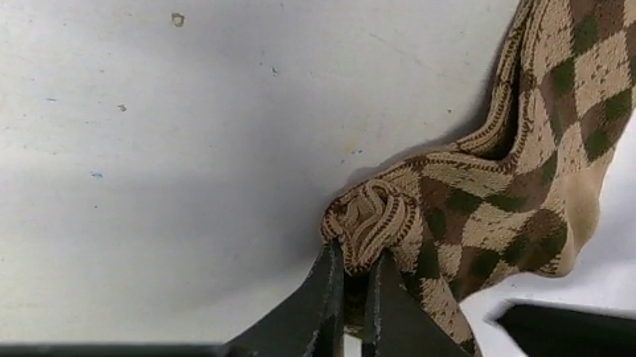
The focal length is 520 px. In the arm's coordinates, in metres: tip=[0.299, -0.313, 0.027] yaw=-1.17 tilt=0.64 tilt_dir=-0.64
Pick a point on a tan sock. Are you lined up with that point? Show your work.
Tan sock: at (479, 212)
Going straight down, the gripper lands at: (334, 226)
Error right in the image ~ 0.046 m
Error up in the image ~ -0.003 m
Image right, in the arm's axes = (cos(yaw), sin(yaw)) = (cos(-1.17), sin(-1.17)) = (0.390, -0.921)
Image up, in the arm's axes = (-sin(yaw), cos(yaw)) = (0.921, 0.390)
Move = error right * image right + error up * image up = 0.046 * (0.390, -0.921) + (-0.003) * (0.921, 0.390) = (0.015, -0.044) m
Target = tip + move = (0.299, -0.313) + (0.015, -0.044) = (0.314, -0.357) m
Distance to move = sqrt(0.015**2 + (-0.044)**2) = 0.046 m
Lined up (within 0.02 m)? 0.046 >= 0.02, so no
